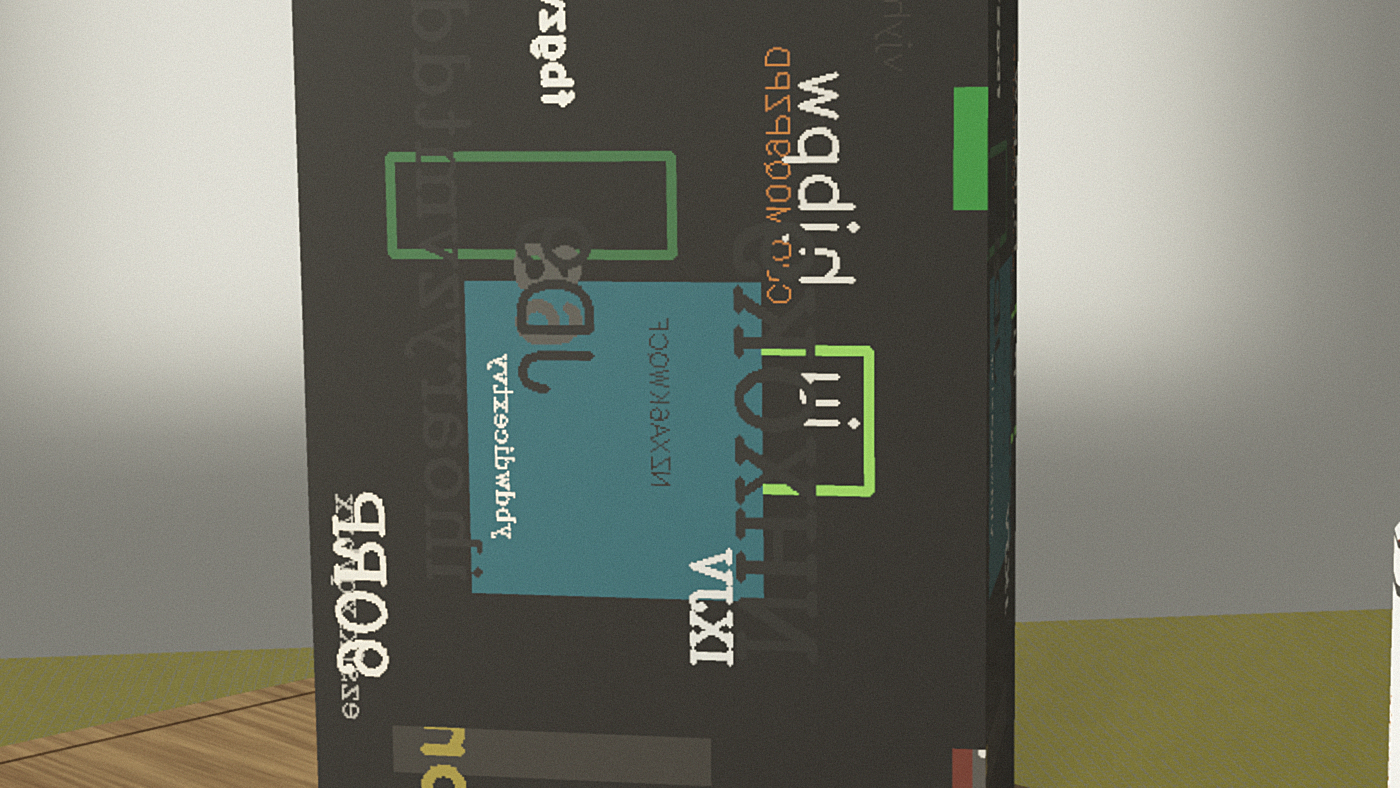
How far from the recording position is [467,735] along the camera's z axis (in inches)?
15.27

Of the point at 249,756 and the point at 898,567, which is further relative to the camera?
the point at 249,756

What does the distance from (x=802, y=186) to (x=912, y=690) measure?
7.6 cm

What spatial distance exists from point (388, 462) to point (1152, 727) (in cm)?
409.7

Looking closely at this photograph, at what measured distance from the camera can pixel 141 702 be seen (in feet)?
15.11

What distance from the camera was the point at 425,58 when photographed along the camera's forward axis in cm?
37.4

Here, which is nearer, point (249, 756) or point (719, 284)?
point (719, 284)

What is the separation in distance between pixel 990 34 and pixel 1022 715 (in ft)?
13.65

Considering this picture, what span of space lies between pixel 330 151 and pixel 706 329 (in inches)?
2.48

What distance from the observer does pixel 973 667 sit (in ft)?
1.22

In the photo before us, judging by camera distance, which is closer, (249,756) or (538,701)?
(538,701)

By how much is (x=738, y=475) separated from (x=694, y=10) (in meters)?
0.07

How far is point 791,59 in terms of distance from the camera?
36.4 cm

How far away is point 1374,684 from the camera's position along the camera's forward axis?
4.63 metres

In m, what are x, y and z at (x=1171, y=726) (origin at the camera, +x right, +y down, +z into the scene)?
(0.815, 0.575, 4.362)

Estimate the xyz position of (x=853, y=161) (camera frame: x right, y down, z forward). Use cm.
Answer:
(2.2, -3.4, 36.4)

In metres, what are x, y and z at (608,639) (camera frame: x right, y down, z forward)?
(-0.014, 0.037, 0.381)

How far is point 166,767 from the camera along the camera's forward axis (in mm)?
492

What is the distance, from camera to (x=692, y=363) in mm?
373

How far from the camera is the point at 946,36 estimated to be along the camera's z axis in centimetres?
35.9

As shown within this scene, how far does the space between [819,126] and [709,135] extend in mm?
16
